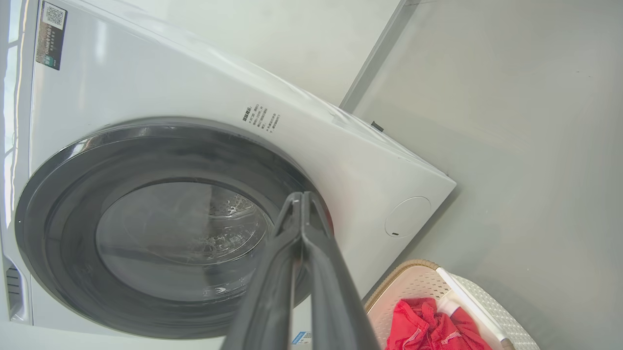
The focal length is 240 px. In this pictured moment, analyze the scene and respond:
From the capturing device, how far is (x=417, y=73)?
2.721 ft

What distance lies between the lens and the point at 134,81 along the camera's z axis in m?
0.309

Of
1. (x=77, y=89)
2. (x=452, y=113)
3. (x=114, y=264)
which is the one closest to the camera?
(x=77, y=89)

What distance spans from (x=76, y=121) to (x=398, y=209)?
1.834ft

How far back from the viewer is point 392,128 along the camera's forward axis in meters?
0.844

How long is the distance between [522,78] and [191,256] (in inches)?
30.82

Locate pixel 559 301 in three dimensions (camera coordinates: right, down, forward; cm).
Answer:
(36.2, 18.3, 31.7)

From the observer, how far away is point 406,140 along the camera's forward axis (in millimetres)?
760

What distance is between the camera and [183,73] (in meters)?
0.321

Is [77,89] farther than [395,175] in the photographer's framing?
No

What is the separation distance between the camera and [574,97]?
401mm

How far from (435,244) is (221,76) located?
0.541 metres

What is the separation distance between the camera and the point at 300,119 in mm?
382

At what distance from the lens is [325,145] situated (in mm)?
410

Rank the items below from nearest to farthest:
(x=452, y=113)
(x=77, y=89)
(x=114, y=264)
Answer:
(x=77, y=89)
(x=114, y=264)
(x=452, y=113)

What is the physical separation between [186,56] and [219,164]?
0.467ft

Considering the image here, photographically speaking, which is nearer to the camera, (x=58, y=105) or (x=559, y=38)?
(x=58, y=105)

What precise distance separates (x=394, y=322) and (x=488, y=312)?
17.8cm

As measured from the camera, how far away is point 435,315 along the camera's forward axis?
0.414 metres

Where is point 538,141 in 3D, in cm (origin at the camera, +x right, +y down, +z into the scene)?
(41.6, -6.2, 43.0)

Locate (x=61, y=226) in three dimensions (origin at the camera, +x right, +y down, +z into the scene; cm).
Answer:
(-36.9, 7.5, 33.3)

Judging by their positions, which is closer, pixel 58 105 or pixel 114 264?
pixel 58 105

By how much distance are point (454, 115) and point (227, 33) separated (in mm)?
764
